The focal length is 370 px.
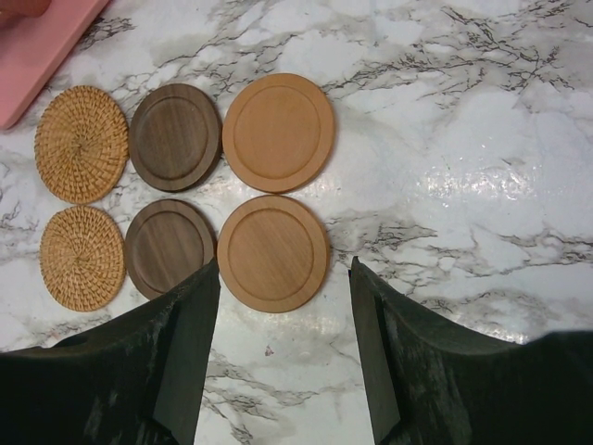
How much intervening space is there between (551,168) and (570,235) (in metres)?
0.044

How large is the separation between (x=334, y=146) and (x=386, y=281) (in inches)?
4.12

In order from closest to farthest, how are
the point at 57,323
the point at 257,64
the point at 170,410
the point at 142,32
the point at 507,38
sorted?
the point at 170,410 < the point at 507,38 < the point at 257,64 < the point at 142,32 < the point at 57,323

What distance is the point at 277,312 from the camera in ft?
0.906

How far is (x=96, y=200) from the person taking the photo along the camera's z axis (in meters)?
0.328

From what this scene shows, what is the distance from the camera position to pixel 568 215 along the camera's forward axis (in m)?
0.227

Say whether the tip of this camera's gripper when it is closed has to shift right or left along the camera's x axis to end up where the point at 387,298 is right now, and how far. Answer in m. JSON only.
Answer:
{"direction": "right", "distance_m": 0.031}

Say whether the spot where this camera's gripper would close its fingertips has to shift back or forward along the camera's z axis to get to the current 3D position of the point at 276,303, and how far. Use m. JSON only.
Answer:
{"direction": "forward", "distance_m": 0.127}

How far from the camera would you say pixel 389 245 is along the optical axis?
258 millimetres

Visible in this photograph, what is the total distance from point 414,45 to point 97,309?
0.343m

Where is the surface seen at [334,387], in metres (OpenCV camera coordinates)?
(0.027, 0.121, 0.270)

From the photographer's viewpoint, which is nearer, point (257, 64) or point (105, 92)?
point (257, 64)

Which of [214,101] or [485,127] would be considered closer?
[485,127]

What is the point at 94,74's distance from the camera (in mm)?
330

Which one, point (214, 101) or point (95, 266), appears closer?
point (214, 101)

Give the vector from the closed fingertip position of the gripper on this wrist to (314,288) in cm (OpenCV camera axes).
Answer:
(1.7, 2.7, 11.7)

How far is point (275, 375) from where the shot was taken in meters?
0.283

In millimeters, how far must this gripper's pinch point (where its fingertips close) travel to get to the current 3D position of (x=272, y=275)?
130

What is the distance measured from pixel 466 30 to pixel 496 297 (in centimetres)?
18.0

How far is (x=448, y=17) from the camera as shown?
0.246 metres

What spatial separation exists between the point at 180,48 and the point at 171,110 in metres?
0.055

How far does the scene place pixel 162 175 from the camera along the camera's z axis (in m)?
0.303

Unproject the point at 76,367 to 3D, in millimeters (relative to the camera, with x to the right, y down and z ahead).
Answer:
(-34, 22, 54)

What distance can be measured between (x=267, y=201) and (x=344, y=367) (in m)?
0.136

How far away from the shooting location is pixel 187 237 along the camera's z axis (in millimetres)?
297

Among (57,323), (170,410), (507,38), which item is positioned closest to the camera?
(170,410)

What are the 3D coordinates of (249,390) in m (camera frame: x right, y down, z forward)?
(-0.039, 0.133, 0.290)
